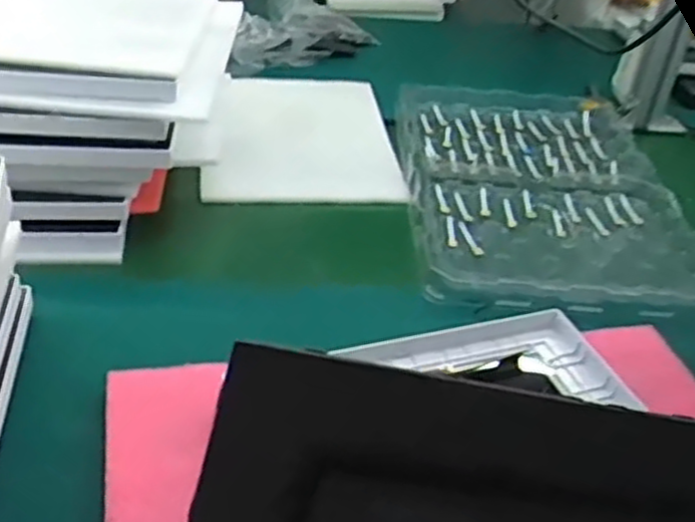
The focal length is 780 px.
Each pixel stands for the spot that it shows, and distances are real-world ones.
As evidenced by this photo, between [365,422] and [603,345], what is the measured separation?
0.467 m

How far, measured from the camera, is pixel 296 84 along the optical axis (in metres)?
1.035

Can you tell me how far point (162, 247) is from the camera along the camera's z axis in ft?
2.838

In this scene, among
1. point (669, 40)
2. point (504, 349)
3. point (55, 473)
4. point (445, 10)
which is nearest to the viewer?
point (55, 473)

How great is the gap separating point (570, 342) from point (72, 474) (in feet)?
1.347

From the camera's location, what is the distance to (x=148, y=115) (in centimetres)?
71.6

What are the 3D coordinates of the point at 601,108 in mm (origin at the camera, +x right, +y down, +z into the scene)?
(355, -213, 1111)

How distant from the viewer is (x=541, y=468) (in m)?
0.281

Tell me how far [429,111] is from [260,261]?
1.278 feet

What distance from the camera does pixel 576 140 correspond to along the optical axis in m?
1.050

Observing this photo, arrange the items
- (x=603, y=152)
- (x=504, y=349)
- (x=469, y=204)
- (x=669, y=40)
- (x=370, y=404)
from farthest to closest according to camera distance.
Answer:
(x=669, y=40) > (x=603, y=152) > (x=469, y=204) > (x=504, y=349) > (x=370, y=404)

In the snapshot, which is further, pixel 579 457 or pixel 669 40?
pixel 669 40

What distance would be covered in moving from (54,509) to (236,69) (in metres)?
0.779

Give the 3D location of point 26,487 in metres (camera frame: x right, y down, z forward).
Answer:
(-0.230, 0.162, 0.544)

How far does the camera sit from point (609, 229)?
890 mm

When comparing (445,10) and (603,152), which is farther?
(445,10)

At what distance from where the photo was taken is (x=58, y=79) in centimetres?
69.7

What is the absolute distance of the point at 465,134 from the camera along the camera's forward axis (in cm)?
104.4

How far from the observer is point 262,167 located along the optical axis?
1032 millimetres

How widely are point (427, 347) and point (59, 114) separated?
400 millimetres

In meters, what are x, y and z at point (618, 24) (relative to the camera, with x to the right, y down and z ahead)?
(0.461, -0.403, 1.352)

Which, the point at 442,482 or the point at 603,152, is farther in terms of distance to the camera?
the point at 603,152

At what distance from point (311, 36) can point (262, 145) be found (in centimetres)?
28.4
